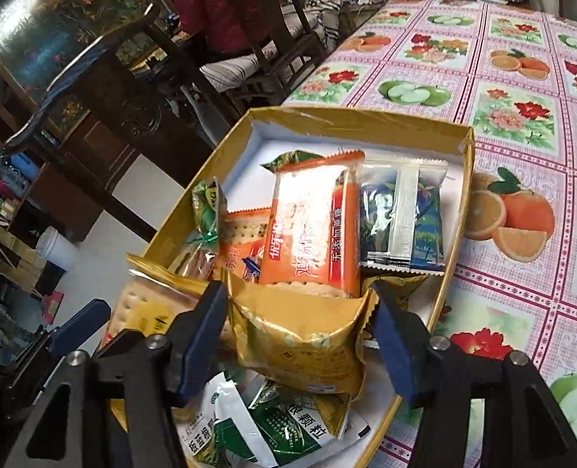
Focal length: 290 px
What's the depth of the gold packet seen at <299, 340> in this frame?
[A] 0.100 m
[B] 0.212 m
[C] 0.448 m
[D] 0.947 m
A
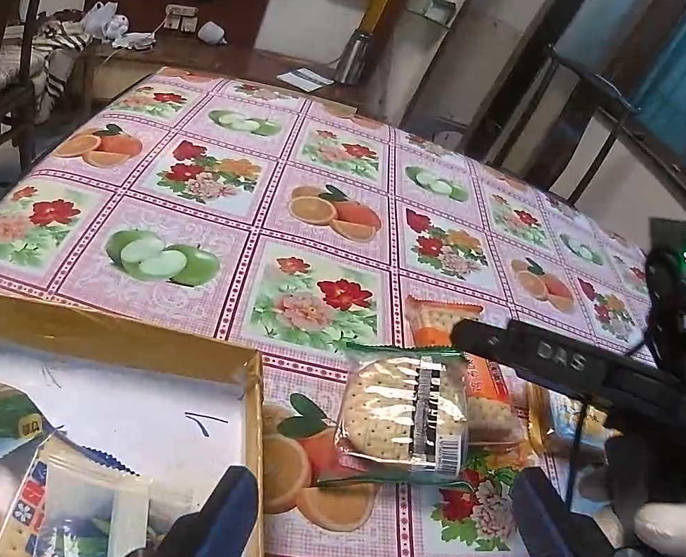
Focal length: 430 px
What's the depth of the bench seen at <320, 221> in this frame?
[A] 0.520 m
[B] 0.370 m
B
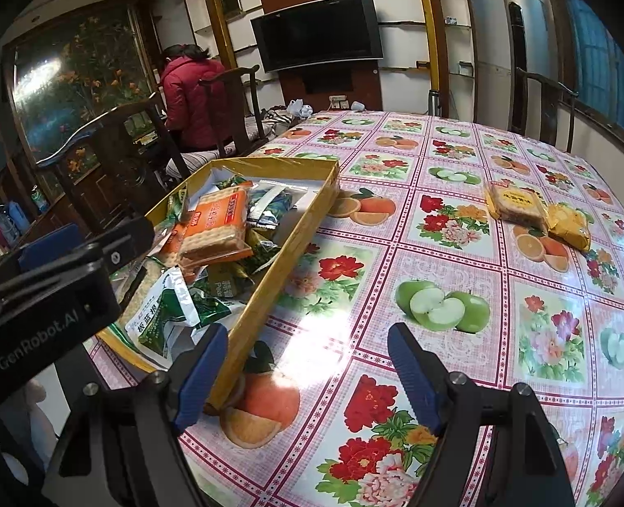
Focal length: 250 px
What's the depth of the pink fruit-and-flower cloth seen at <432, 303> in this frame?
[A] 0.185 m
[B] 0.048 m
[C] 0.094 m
A
